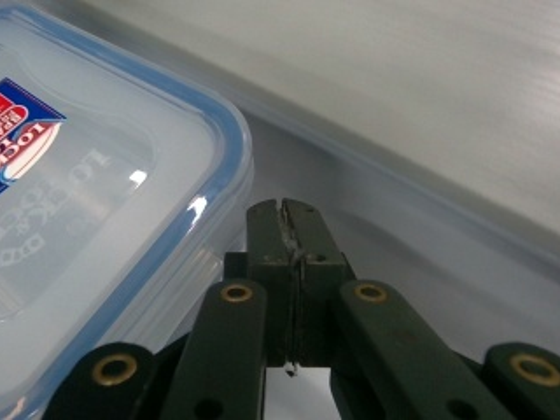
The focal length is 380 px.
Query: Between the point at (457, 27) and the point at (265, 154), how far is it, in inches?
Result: They're about 3.6 inches apart.
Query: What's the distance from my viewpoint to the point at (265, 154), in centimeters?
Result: The point at (265, 154) sits about 14.7 centimeters away.
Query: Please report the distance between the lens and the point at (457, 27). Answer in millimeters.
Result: Roughly 154 millimeters.
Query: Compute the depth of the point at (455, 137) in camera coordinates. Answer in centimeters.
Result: Around 12.9 centimeters.
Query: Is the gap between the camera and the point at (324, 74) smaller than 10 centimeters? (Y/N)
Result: N
